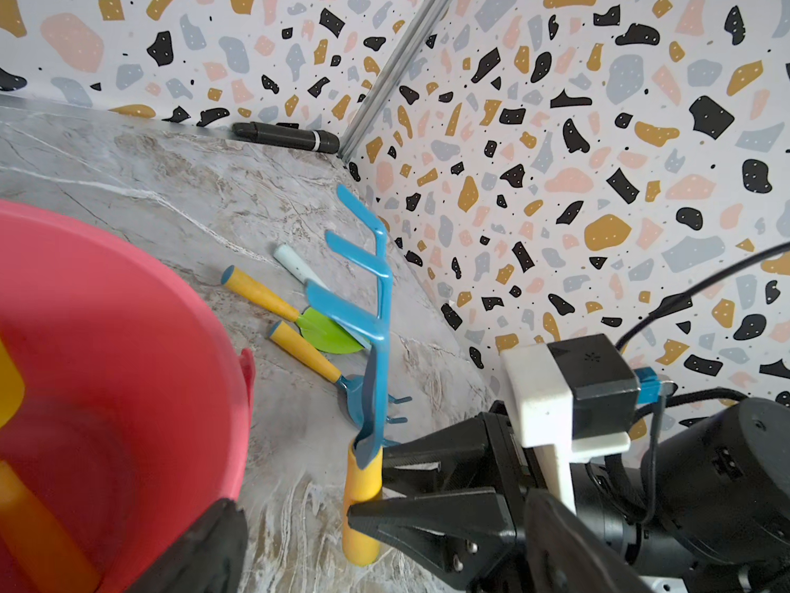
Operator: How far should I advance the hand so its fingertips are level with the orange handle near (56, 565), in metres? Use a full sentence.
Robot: The approach depth from the fingertips to the orange handle near (56, 565) is about 0.067 m.
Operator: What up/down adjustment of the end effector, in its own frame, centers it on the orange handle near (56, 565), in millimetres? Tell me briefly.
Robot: It's 143 mm down.
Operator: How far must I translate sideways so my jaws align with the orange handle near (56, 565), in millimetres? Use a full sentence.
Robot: The arm's lateral step to align the jaws with the orange handle near (56, 565) is 205 mm left.
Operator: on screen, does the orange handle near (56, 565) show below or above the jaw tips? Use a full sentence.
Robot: In the picture, the orange handle near (56, 565) is below the jaw tips.
